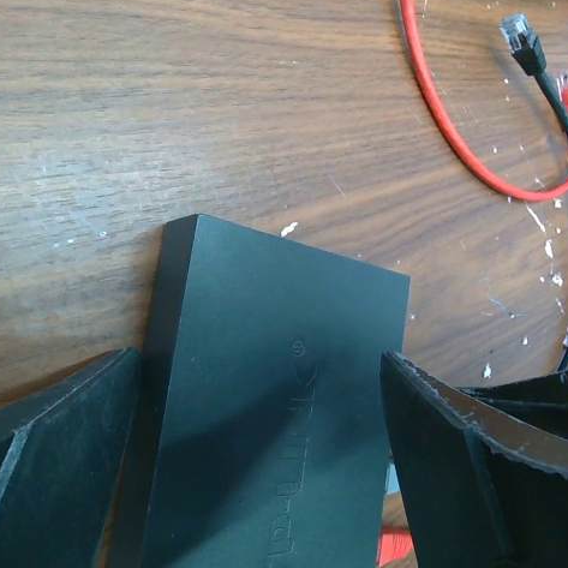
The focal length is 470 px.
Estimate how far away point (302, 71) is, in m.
0.194
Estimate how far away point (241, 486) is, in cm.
13.9
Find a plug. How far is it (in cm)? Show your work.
Location: (519, 34)
Edge pixels: (511, 51), (539, 38)
Apparent size = √((539 - 511)² + (51 - 38)²) = 31 px
Actual size ≈ 1.7 cm
Depth = focal length · actual size / apparent size = 470 · 1.7 / 31 = 25.8 cm
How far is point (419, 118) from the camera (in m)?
0.239
